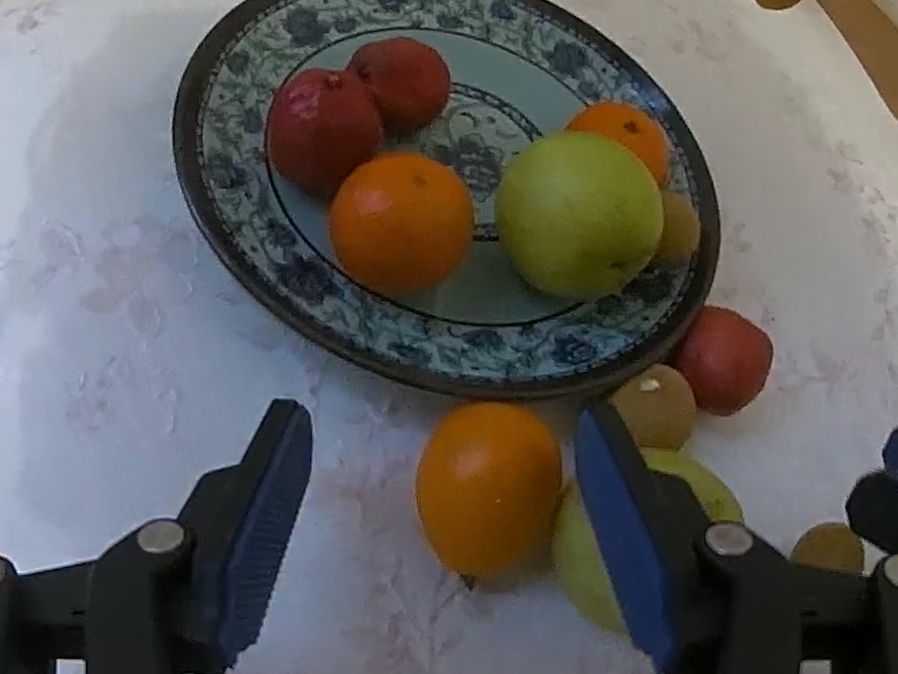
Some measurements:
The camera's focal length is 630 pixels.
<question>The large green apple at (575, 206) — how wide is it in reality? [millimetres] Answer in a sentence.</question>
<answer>To fit around the large green apple at (575, 206), the fingers should spread 44 millimeters.</answer>
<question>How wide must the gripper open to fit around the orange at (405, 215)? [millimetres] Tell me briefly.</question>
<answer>For the orange at (405, 215), the width is 34 millimeters.</answer>
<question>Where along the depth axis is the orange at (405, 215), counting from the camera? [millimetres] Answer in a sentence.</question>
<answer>In camera coordinates, the orange at (405, 215) has a depth of 143 millimeters.</answer>
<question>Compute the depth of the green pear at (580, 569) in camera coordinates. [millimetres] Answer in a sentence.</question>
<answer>The green pear at (580, 569) has a depth from the camera of 117 millimeters.</answer>
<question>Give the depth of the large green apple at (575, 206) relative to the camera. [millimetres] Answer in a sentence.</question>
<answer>From where the picture was taken, the large green apple at (575, 206) is about 146 millimeters away.</answer>
